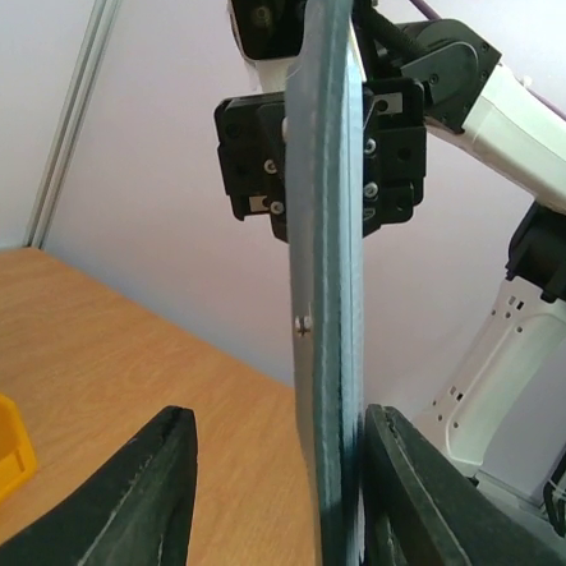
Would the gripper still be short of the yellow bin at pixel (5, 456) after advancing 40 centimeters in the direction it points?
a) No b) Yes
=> a
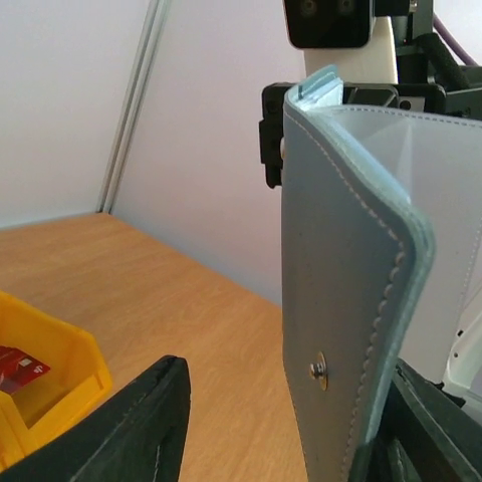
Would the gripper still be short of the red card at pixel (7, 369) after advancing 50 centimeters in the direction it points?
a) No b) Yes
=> a
